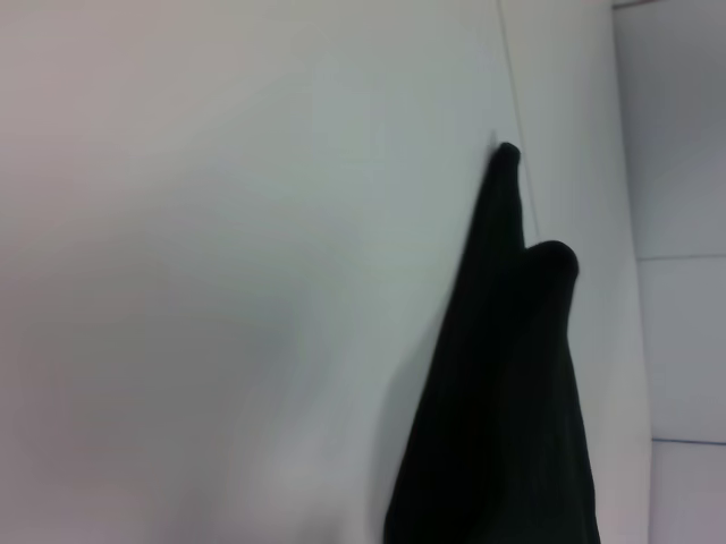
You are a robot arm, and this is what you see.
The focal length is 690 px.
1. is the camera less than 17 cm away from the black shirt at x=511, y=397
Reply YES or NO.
NO
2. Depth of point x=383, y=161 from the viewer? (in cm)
22.9
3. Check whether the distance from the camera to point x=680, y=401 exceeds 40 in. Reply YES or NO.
YES
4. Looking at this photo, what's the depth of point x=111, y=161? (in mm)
122
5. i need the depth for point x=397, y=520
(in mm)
229
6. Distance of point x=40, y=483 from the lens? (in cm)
10.6
